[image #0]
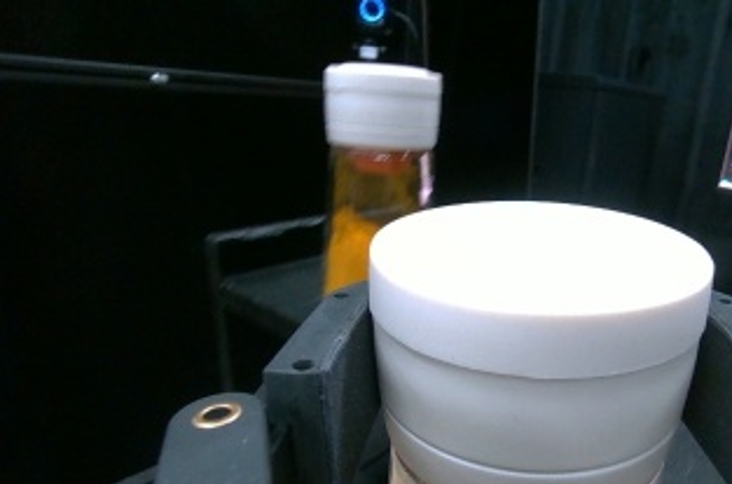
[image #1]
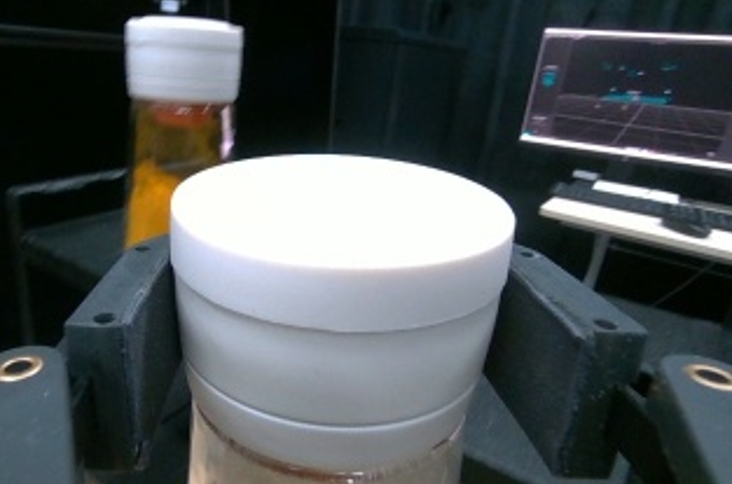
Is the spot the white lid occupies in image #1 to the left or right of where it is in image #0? left
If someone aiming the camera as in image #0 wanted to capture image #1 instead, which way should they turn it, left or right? right
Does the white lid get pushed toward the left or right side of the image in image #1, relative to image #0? left
